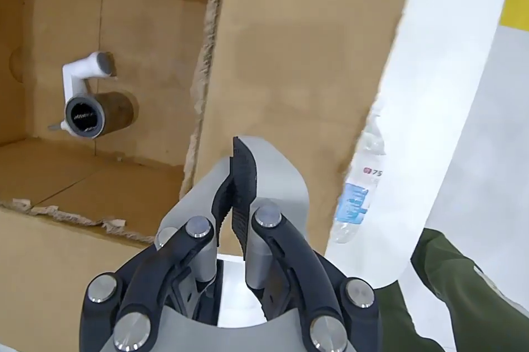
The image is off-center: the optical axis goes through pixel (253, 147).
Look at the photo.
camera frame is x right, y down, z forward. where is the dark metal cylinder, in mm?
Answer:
-174, -48, 319
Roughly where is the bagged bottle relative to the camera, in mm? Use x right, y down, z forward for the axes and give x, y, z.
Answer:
145, 15, 296
